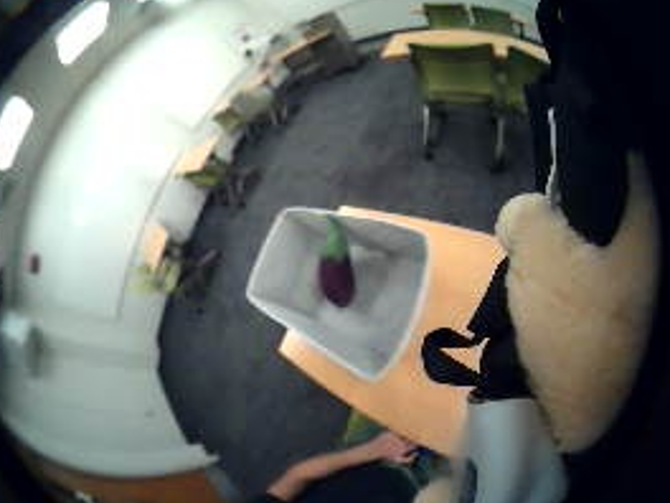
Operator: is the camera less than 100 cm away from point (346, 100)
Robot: No
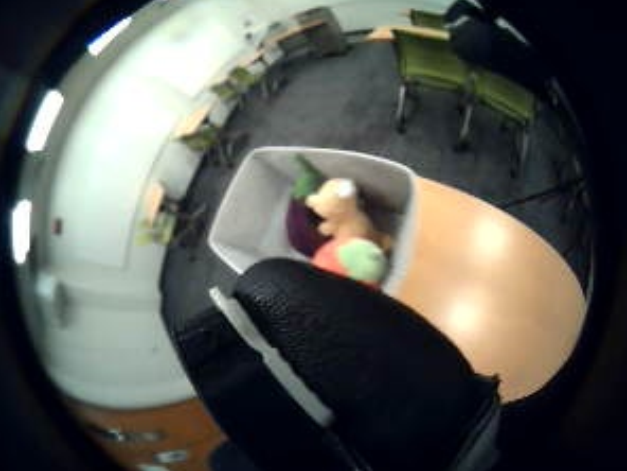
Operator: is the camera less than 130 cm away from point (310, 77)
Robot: No
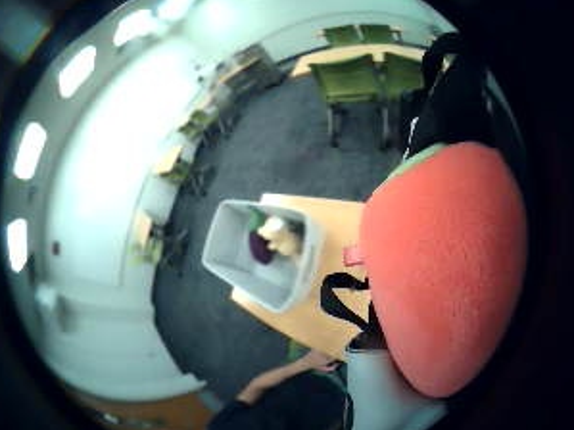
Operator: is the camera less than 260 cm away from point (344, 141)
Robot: Yes
